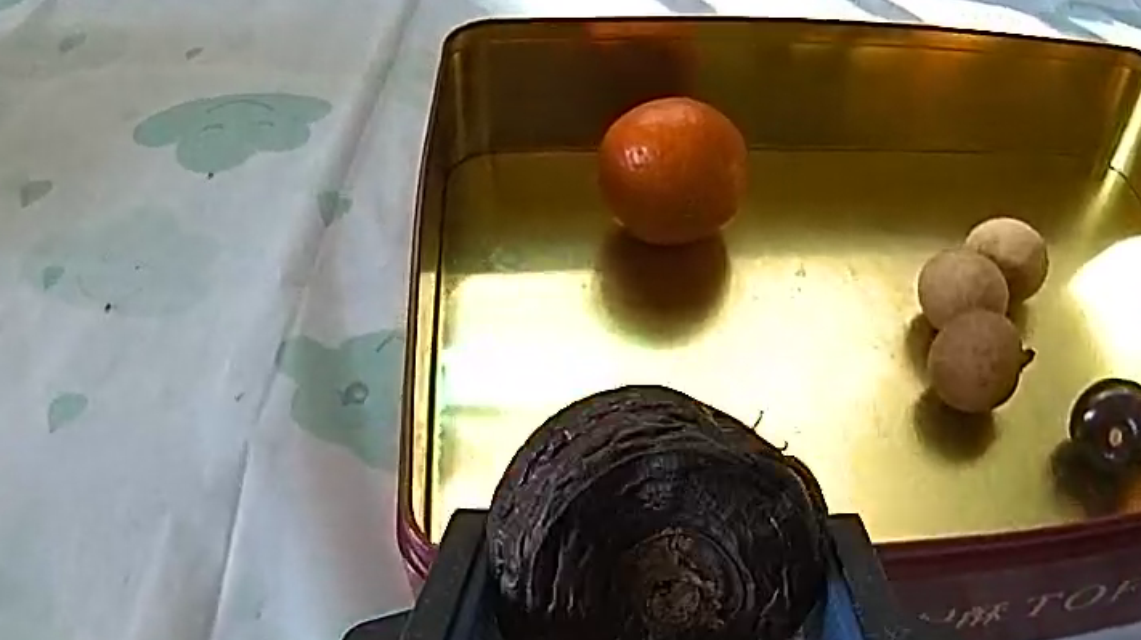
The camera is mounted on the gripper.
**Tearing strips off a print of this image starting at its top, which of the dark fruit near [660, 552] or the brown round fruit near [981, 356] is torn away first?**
the brown round fruit

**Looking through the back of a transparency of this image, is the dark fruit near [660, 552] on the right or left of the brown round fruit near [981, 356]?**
right

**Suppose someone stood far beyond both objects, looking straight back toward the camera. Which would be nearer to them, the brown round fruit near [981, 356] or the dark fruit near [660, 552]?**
the brown round fruit

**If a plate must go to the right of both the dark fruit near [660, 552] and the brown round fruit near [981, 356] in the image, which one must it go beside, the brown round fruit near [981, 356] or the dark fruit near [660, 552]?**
the brown round fruit

